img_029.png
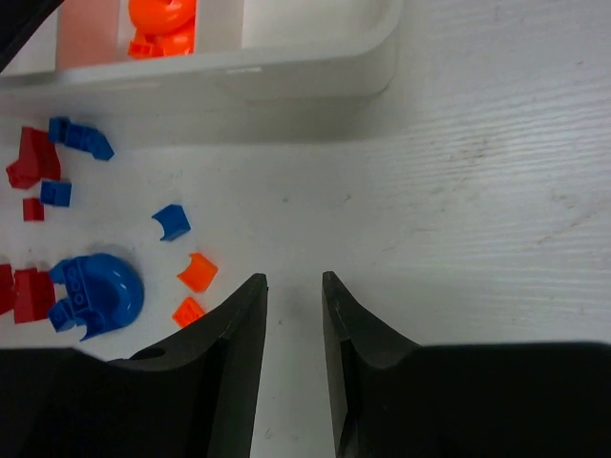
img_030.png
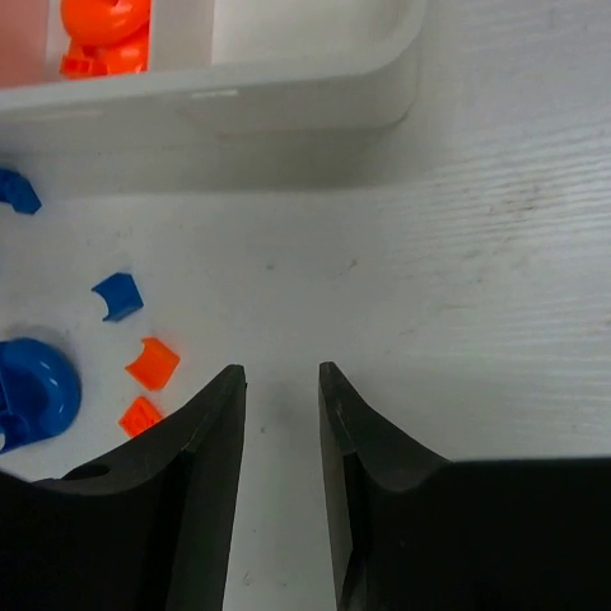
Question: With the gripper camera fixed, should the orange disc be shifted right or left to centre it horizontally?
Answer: Right

